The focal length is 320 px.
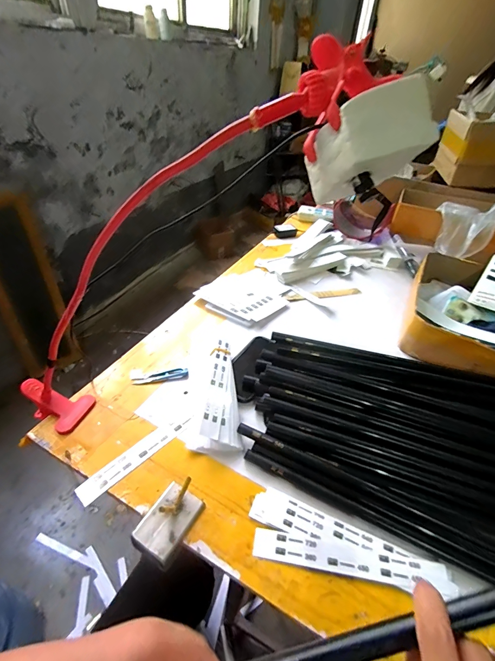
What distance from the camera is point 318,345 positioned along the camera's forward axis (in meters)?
0.60

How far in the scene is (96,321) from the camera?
1.72 m

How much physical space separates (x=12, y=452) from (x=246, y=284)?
1071mm

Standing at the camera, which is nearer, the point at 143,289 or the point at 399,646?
the point at 399,646

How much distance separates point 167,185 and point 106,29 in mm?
774

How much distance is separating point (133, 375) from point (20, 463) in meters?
0.89

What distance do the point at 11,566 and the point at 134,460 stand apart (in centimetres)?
86.1

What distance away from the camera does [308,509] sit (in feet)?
1.47

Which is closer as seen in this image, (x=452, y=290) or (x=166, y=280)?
(x=452, y=290)

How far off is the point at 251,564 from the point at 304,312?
53.5 cm

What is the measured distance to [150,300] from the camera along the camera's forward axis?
1.83 m

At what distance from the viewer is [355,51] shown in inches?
9.87

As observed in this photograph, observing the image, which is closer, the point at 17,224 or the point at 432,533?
the point at 432,533

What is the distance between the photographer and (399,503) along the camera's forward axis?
456mm

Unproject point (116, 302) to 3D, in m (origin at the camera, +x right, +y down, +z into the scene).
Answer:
(-0.734, -0.154, 1.815)

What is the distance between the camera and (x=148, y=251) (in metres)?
1.92

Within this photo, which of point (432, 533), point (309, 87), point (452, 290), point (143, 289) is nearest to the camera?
point (309, 87)

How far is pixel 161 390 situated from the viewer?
22.95 inches

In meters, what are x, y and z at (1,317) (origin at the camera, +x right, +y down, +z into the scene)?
(-0.981, -0.051, 1.292)

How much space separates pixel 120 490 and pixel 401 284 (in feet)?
2.75

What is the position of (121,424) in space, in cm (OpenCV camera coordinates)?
(-20.3, 15.2, 52.4)

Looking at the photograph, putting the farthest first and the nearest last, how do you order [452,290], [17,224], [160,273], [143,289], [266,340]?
[160,273]
[143,289]
[17,224]
[452,290]
[266,340]

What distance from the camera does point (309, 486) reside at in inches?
18.60
